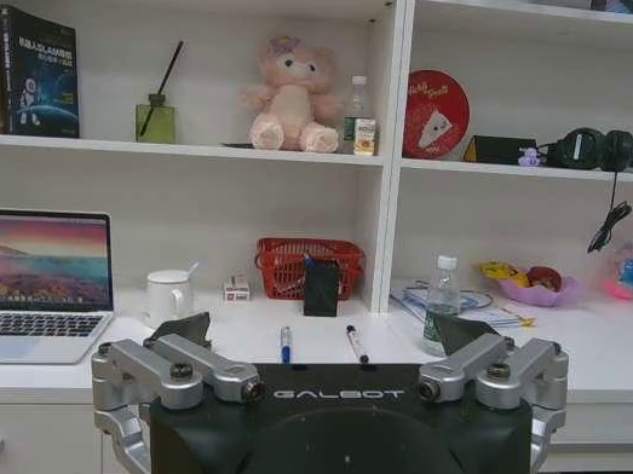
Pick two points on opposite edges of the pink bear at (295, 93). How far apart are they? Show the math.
Physical size ~ 21.3 cm
Opposite edges: (243, 91), (334, 96)
Size in the image = sqrt((334 - 243)**2 + (96 - 91)**2) = 91 px
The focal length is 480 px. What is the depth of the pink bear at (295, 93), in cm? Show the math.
Depth = focal length * physical size / size in the image = 480 * 21.3 / 91 = 112.4 cm
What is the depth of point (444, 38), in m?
1.20
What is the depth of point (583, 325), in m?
1.05
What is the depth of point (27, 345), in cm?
76.1
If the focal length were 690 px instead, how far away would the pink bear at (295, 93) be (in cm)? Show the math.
Depth = focal length * physical size / size in the image = 690 * 21.3 / 91 = 161.5 cm
